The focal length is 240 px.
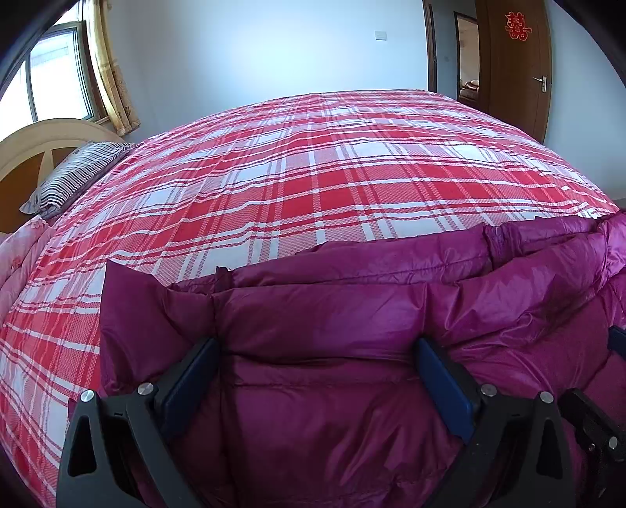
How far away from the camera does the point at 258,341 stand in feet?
0.332

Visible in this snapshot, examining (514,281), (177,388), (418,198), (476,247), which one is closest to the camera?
(177,388)

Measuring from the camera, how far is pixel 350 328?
0.320 ft

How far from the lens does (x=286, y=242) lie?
7.55 inches

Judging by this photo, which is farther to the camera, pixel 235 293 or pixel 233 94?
pixel 233 94

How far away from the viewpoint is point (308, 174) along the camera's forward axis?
0.871 feet

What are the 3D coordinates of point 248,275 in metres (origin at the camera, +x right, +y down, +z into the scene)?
(-0.034, 0.003, 0.119)

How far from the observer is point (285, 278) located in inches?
4.47

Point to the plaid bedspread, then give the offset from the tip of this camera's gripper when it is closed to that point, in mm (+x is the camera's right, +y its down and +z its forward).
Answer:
(333, 167), offset (21, -153, 135)

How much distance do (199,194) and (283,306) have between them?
0.255 m

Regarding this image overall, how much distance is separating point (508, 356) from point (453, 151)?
316mm

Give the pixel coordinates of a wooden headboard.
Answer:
(35,141)

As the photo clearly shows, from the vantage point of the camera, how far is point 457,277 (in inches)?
4.22

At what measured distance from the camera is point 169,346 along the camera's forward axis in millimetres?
92

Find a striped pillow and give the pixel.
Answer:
(74, 176)

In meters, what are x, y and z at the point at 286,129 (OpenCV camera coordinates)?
(-0.057, -0.276, 0.420)

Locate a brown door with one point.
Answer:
(516, 66)

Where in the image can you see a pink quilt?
[19, 257]

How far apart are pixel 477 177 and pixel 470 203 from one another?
7.0 cm

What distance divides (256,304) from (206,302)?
0.027m

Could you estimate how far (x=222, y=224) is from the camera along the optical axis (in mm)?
227

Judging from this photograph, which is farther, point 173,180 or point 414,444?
point 173,180
